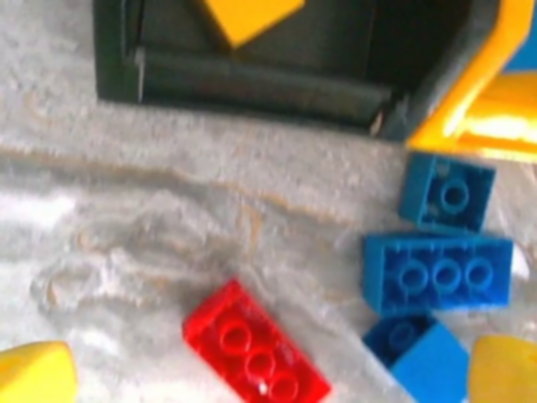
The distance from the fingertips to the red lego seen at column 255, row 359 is 14 centimetres.
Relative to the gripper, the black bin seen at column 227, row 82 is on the left.
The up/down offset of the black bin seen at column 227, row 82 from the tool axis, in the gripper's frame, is 2 centimetres up.
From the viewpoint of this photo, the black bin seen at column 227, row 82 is 19 centimetres away.
